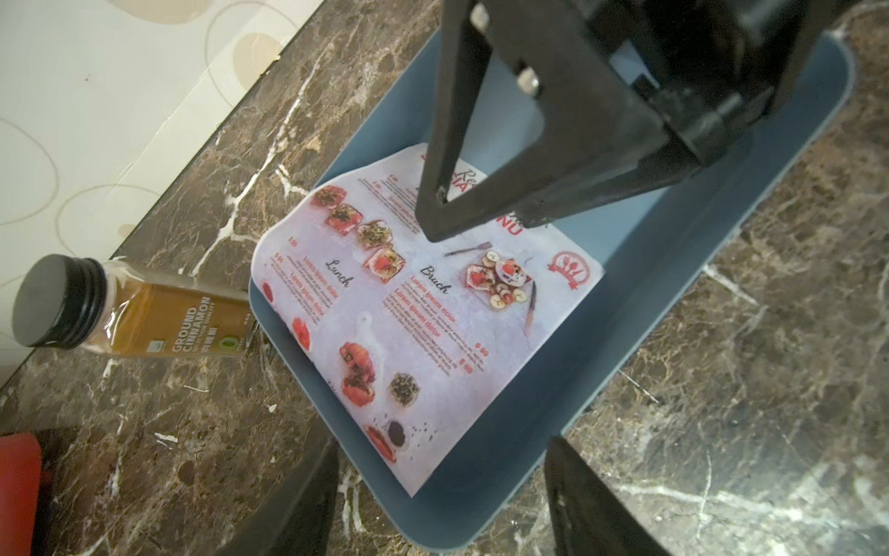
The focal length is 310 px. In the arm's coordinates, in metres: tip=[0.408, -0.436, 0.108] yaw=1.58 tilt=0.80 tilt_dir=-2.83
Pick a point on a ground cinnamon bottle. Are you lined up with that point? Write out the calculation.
Ground cinnamon bottle: pixel (135, 312)
Going straight down, the gripper lands at: (466, 433)
Offset right in the picture ≈ -0.171 m
Offset up in the picture ≈ 0.052 m
Picture right, in the arm's axes = (cos(yaw), sin(yaw)) = (cos(1.58), sin(1.58)) = (-0.009, 1.000)
Picture up, in the arm's axes = (-sin(yaw), cos(yaw)) = (-1.000, -0.009)
Move = offset right · picture right + offset up · picture up = -0.171 · (-0.009, 1.000) + 0.052 · (-1.000, -0.009) = (-0.050, -0.171) m
Target = tip + move = (0.408, -0.436) + (-0.050, -0.171) = (0.358, -0.607) m
Length of the move = √((-0.050)² + (-0.171)²) = 0.178 m
Lined up (within 0.02 m)? 0.178 ≥ 0.02, so no
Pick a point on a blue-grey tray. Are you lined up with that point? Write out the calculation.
Blue-grey tray: pixel (673, 289)
Going straight down, the gripper lands at: (466, 433)
Offset right in the picture ≈ 0.088 m
Offset up in the picture ≈ 0.053 m
Picture right, in the arm's axes = (cos(yaw), sin(yaw)) = (cos(1.58), sin(1.58)) = (-0.009, 1.000)
Picture up, in the arm's axes = (-sin(yaw), cos(yaw)) = (-1.000, -0.009)
Move = offset right · picture right + offset up · picture up = 0.088 · (-0.009, 1.000) + 0.053 · (-1.000, -0.009) = (-0.054, 0.088) m
Target = tip + move = (0.408, -0.436) + (-0.054, 0.088) = (0.354, -0.348) m
Length of the move = √((-0.054)² + 0.088²) = 0.103 m
Lined up (within 0.02 m)? 0.103 ≥ 0.02, so no
